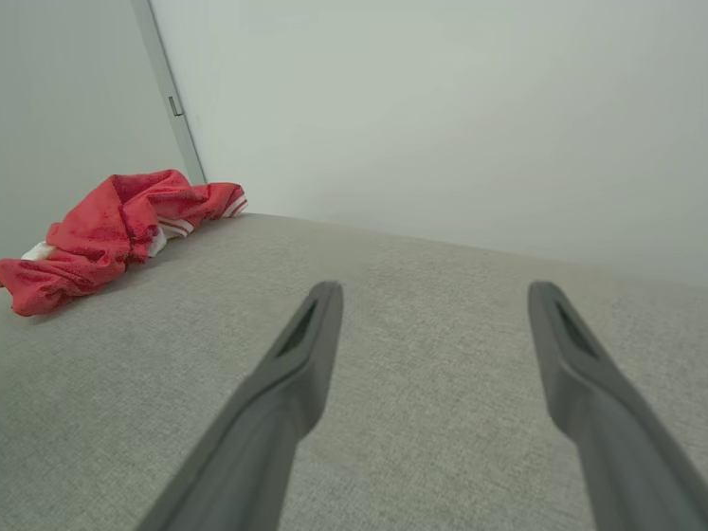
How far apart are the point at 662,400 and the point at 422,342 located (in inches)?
5.38

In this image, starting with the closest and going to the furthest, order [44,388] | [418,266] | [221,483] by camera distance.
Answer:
1. [221,483]
2. [44,388]
3. [418,266]

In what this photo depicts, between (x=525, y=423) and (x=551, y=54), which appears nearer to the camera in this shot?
(x=525, y=423)

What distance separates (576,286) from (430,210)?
0.34 meters

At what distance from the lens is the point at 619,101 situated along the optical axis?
0.44 m

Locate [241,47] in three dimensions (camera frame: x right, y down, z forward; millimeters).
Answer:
(-177, -349, 774)

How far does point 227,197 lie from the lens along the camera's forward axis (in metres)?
0.60

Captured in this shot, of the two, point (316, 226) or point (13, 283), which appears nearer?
point (13, 283)

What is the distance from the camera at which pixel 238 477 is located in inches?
2.69

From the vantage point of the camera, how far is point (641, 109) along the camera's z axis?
429 mm

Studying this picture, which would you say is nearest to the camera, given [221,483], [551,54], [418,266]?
[221,483]

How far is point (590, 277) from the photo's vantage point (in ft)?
1.14

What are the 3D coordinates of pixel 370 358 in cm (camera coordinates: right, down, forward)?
(1.0, 5.6, 28.1)

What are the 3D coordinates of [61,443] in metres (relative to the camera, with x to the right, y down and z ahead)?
(-0.155, 0.095, 0.267)

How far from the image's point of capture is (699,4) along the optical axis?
367 mm

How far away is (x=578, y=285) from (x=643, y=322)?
64 millimetres

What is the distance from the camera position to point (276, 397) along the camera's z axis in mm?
81

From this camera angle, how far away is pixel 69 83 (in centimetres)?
80.7

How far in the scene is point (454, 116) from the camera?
1.872 ft

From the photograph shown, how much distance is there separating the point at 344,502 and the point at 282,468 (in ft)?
0.46

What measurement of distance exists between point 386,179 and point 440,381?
477 millimetres

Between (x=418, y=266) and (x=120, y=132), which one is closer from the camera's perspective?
(x=418, y=266)

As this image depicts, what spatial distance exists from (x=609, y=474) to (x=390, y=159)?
2.080 feet
